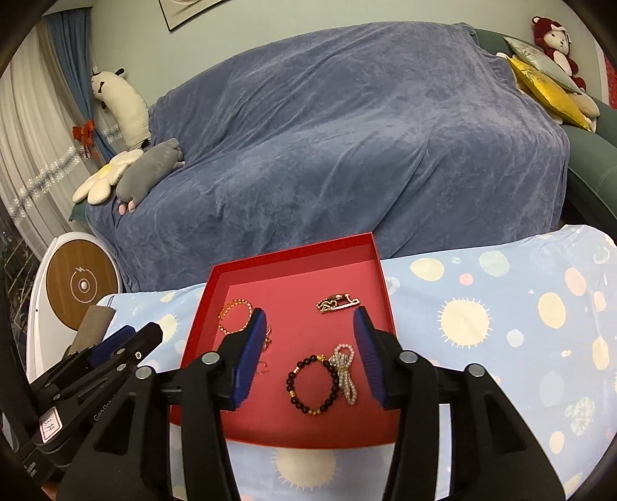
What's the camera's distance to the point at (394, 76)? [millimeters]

Close to 786 millimeters.

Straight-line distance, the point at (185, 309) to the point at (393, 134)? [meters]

Estimated: 0.716 meters.

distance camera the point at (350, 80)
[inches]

32.1 inches from the camera.

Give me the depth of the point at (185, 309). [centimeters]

I'd say 35.5 centimeters.

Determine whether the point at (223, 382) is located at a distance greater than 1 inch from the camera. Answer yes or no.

yes

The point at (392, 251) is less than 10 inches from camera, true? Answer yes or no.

no

